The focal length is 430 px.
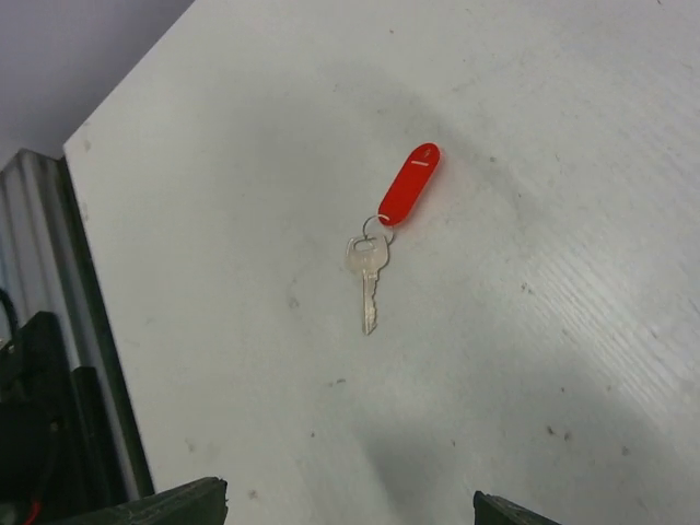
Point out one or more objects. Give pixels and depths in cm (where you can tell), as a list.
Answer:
- small wire ring (375, 228)
- white desk (547, 328): 16.9 cm
- small flat silver metal key (369, 287): 20.8 cm
- red oval plastic tag (409, 184): 20.1 cm

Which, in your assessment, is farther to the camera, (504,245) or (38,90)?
(38,90)

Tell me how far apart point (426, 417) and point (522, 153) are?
12.1 centimetres

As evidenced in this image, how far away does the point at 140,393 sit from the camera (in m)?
0.27

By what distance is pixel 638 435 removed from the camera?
0.490 ft

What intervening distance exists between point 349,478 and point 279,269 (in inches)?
4.28

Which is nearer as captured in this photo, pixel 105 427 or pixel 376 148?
pixel 376 148

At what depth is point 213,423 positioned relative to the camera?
0.24 meters

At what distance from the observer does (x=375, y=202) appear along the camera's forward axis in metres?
0.21

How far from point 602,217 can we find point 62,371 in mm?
343

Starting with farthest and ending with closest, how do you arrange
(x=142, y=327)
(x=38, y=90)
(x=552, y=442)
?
(x=38, y=90) → (x=142, y=327) → (x=552, y=442)

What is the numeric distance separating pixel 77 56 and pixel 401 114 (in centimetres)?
33.4

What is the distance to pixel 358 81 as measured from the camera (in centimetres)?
23.2

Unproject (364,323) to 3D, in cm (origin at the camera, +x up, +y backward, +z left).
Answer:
(-3.0, -20.5, -0.8)

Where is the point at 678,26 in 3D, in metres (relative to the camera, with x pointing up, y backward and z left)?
(0.091, -0.166, -0.129)

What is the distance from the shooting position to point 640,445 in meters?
0.15

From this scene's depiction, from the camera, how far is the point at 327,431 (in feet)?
0.67

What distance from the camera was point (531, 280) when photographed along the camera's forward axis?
175 millimetres
